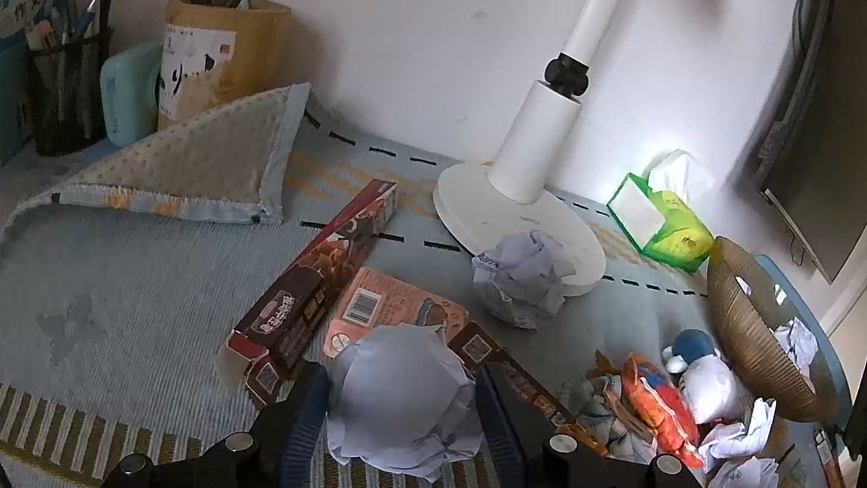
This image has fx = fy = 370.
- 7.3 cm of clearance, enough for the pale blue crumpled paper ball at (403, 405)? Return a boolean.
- true
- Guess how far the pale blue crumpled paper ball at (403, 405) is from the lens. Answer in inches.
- approx. 4.0 in
